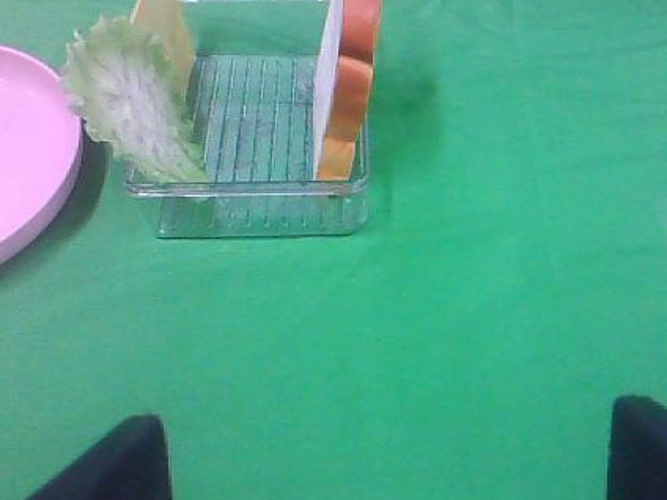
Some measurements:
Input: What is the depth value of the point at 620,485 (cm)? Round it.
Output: 11 centimetres.
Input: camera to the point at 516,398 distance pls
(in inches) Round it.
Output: 15 inches.
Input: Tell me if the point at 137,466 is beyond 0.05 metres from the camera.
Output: Yes.
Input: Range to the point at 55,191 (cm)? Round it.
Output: 45 centimetres.
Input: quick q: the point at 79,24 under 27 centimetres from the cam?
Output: No.
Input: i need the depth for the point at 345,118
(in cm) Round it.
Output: 43 centimetres.
